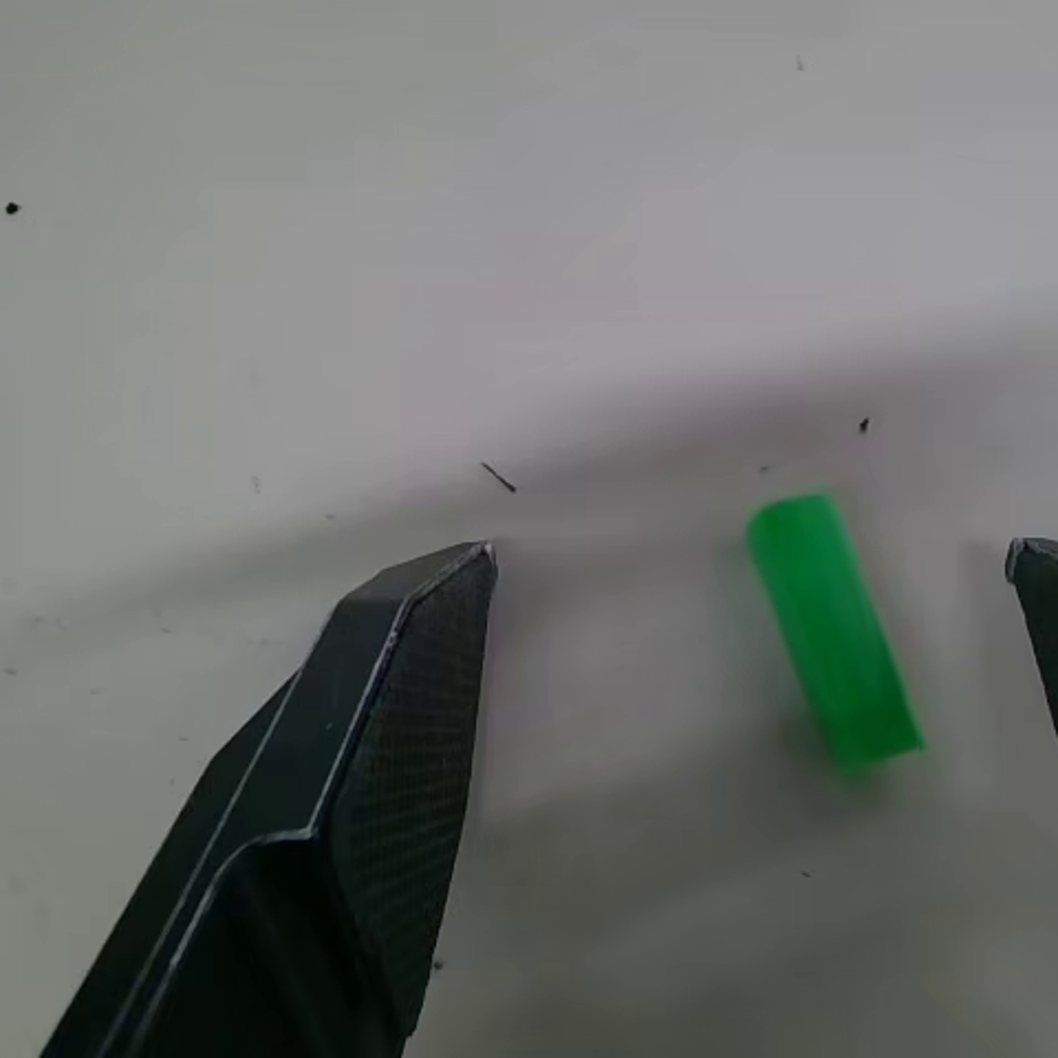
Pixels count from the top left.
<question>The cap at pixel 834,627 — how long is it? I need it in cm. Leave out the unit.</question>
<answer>3</answer>
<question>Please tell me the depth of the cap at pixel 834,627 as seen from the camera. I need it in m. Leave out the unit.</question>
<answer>0.11</answer>
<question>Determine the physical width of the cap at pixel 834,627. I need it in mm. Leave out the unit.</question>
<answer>12</answer>
